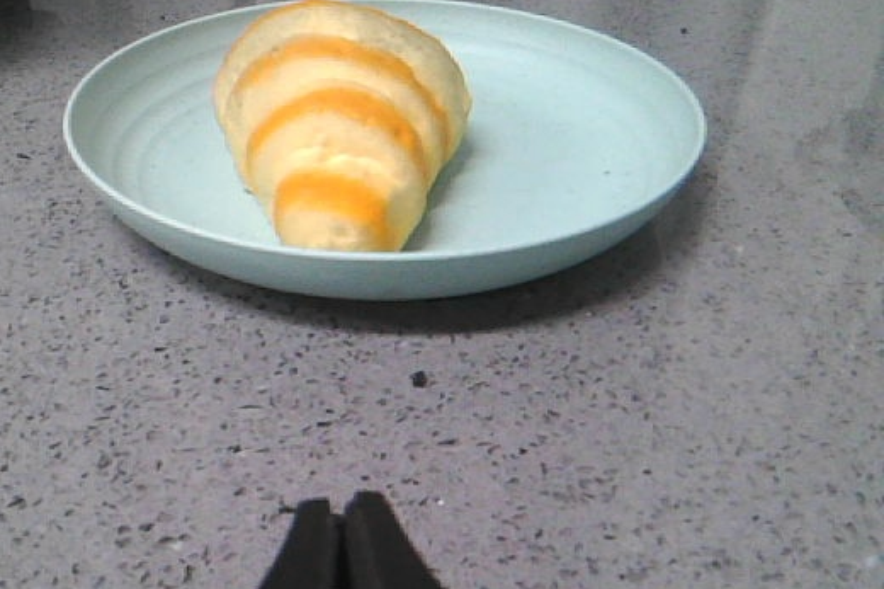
Prompt: How far does the hand need to go straight ahead to be even with the bread @ 342,102?
[a] 5.6 in [b] 9.0 in [c] 3.5 in
Response: a

Prompt: Does the direction the gripper faces take it within 1 in of the bread @ 342,102?
[a] Yes [b] No
Response: b

